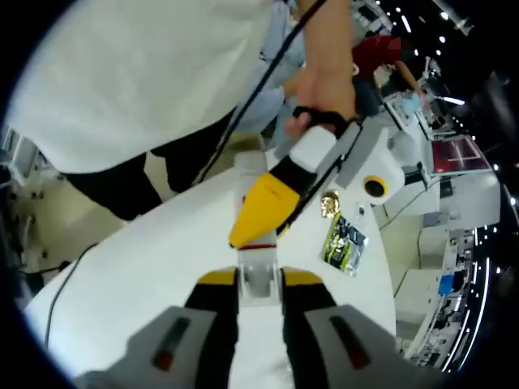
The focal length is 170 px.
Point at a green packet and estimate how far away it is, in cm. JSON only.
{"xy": [342, 241], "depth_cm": 35.3}
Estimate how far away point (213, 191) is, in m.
0.269
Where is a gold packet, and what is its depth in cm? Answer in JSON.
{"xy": [328, 203], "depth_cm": 35.4}
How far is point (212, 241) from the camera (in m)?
0.253
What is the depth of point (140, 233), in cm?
21.0
